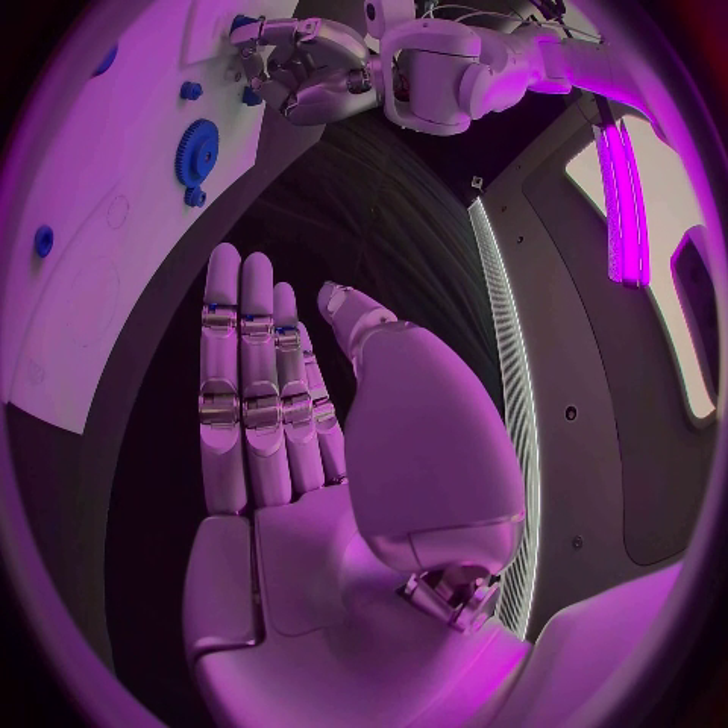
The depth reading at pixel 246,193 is 0.31 meters.
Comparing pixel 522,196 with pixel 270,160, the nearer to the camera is pixel 270,160.
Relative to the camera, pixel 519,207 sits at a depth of 1.62 meters.
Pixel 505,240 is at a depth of 1.73 meters.
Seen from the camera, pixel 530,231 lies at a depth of 1.46 meters.
